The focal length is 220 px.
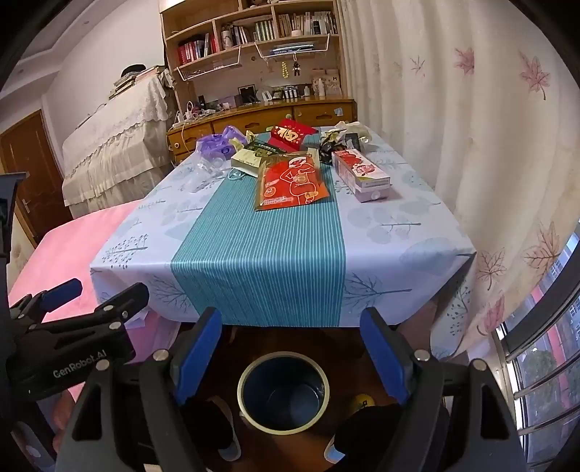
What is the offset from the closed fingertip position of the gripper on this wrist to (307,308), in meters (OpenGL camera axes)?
(0.022, -0.042, -0.166)

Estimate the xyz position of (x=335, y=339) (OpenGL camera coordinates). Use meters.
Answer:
(0.180, -0.358, -0.825)

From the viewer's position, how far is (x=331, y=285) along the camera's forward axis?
0.859 feet

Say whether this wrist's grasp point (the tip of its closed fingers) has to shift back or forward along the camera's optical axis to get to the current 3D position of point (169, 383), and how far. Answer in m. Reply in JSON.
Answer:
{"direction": "back", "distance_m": 0.070}

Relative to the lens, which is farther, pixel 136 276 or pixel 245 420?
pixel 245 420

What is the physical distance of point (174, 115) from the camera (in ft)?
4.04

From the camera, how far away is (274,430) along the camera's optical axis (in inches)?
15.76

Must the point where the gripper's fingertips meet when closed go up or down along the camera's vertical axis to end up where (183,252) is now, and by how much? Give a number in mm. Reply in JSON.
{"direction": "up", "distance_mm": 33}

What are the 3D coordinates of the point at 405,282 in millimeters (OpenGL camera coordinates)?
(145, -41, -252)

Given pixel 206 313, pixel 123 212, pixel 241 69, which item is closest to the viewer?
pixel 206 313

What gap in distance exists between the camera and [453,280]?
0.28 metres

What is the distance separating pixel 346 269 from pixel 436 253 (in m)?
0.12

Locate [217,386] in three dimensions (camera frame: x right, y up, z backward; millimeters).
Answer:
(-286, -534, -715)

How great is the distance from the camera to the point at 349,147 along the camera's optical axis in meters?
0.41

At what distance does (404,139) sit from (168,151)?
144.7cm

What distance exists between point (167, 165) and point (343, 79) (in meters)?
1.33

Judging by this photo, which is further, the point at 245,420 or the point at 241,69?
the point at 241,69

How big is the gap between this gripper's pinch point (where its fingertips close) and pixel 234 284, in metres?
0.17

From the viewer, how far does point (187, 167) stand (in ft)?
1.93

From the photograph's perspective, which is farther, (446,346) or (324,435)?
(324,435)

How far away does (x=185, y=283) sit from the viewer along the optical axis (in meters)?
0.29

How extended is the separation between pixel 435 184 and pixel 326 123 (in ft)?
2.86

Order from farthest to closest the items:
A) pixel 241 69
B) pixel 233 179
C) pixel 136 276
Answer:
pixel 241 69
pixel 233 179
pixel 136 276

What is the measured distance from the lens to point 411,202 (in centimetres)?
30.5

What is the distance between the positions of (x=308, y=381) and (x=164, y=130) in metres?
1.67

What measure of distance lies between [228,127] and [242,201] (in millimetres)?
342

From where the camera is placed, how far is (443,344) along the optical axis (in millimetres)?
300
